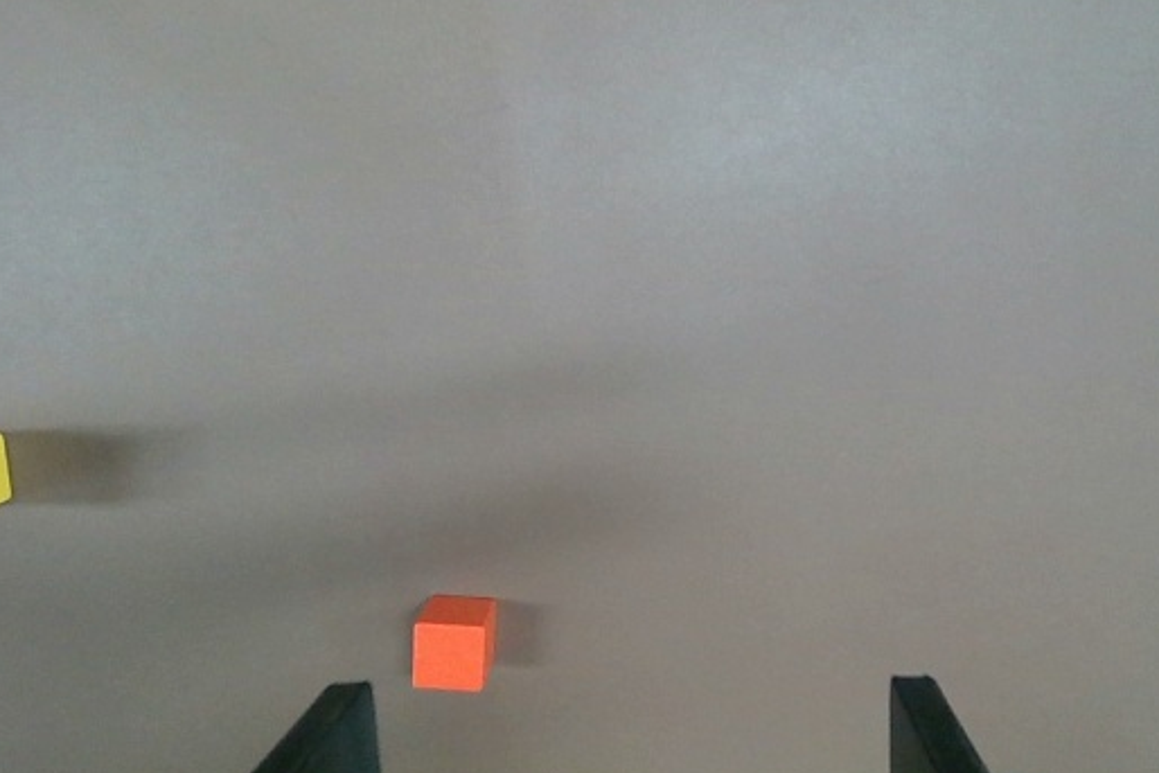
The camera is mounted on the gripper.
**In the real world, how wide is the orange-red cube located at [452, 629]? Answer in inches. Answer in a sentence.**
The true width of the orange-red cube located at [452, 629] is 2.2in.

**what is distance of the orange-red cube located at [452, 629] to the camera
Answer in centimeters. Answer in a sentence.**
The distance between the lens and the orange-red cube located at [452, 629] is 60.9cm.

